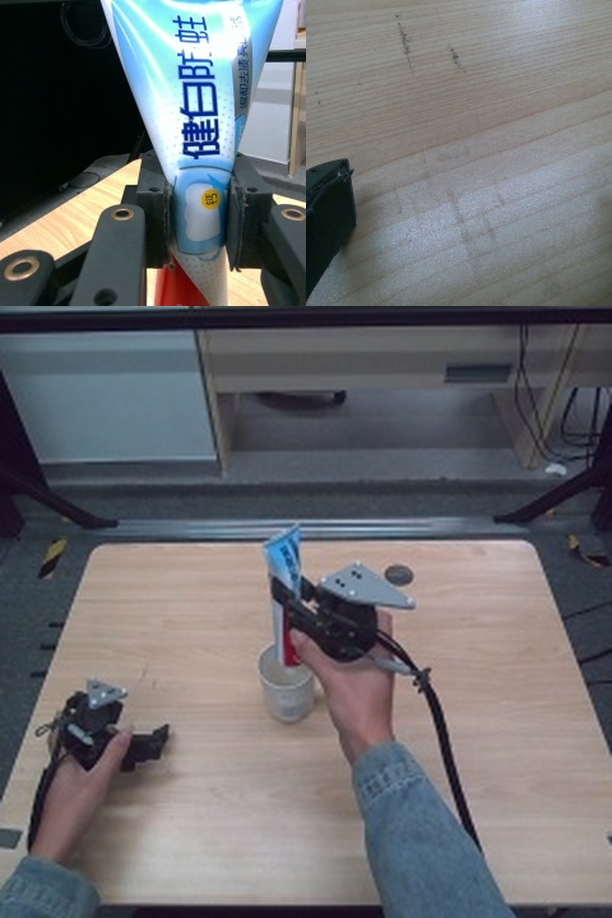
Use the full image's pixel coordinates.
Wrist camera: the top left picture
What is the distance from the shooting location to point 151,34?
8.1cm

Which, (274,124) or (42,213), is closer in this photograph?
(274,124)

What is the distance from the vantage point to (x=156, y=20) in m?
0.081

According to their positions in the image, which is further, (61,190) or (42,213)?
(61,190)

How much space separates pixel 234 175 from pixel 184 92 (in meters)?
0.029

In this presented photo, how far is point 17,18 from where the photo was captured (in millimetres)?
1150

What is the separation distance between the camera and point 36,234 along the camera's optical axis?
441 mm

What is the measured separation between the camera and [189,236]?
8.4 centimetres

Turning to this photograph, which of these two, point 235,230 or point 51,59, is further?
point 51,59

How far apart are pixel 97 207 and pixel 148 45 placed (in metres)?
0.428

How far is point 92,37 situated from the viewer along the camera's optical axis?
1.429m

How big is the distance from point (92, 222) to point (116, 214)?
393 mm

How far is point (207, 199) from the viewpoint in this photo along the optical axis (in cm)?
8.2

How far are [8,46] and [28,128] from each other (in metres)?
0.367

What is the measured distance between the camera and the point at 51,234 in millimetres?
435

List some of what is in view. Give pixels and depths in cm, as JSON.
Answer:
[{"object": "tube", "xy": [198, 128], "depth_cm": 8.1}]

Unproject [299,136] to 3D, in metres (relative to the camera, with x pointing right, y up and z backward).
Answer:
(0.768, 0.084, -1.409)

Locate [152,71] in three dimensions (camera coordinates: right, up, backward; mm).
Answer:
(0, 24, -81)
